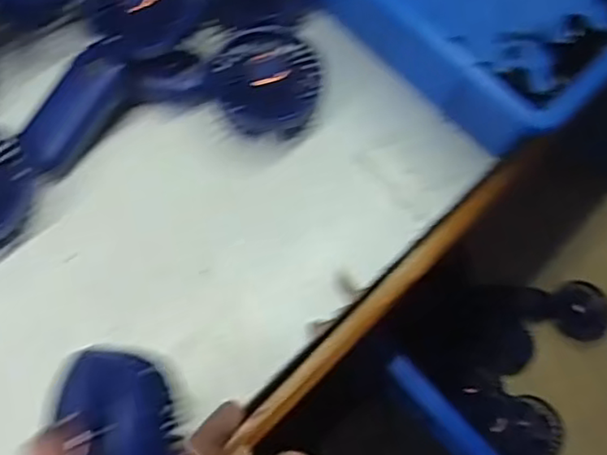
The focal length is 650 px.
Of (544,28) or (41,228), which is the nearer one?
(41,228)

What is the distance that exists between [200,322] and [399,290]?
0.14 metres

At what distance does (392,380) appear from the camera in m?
0.62

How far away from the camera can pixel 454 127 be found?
506 millimetres

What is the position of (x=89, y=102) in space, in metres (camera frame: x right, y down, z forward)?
(-0.155, -0.090, 0.454)

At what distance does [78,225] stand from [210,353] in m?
0.13

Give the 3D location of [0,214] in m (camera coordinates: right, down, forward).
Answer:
(-0.210, -0.009, 0.438)

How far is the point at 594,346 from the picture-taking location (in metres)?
1.15

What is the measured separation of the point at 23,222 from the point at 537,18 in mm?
466

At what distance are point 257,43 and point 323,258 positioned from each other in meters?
0.17

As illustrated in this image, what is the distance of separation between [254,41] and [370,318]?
0.724 feet

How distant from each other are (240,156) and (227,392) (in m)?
0.17

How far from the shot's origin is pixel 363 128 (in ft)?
1.68

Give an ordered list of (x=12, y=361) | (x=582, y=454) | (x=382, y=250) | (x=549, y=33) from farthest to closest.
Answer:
(x=582, y=454), (x=549, y=33), (x=382, y=250), (x=12, y=361)

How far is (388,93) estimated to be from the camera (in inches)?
20.41

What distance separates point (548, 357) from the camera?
3.655 feet

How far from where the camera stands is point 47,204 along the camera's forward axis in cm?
45.2

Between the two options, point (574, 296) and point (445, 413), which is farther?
point (574, 296)

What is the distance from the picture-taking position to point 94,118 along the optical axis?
45.8 centimetres

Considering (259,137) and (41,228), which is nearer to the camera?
(41,228)

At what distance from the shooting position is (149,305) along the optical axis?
0.45 meters

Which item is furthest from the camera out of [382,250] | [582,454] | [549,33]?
[582,454]

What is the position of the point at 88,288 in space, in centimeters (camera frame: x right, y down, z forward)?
(-14.8, 4.1, 44.6)
